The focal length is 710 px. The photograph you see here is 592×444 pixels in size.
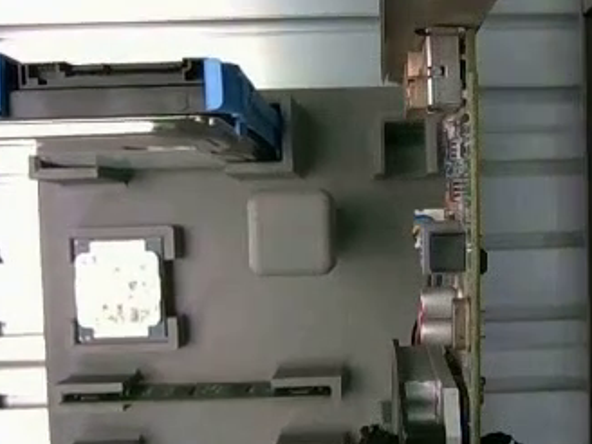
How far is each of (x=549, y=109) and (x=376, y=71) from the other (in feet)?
0.317

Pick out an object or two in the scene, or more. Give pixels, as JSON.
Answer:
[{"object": "gpu", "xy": [457, 259]}]

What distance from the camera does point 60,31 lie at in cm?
41.3

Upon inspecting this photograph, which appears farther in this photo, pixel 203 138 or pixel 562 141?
pixel 562 141

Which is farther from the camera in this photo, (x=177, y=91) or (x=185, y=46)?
(x=185, y=46)

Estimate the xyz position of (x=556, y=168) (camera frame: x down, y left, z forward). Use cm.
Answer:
(-2.9, -14.2, 37.4)

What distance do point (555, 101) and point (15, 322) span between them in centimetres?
32.2

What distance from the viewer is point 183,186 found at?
0.392m

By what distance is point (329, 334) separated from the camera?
1.260ft

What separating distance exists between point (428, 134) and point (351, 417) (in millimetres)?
157

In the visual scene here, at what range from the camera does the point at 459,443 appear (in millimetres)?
128

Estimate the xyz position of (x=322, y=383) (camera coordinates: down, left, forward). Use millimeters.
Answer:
(82, -14, 361)

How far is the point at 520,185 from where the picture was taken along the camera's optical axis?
1.235 ft

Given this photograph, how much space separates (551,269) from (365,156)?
119mm

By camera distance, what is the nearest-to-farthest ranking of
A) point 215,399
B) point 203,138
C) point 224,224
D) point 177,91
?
point 177,91 < point 203,138 < point 215,399 < point 224,224

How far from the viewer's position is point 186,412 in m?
0.392

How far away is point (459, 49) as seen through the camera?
135 millimetres

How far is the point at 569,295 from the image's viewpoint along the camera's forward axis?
37.2 cm
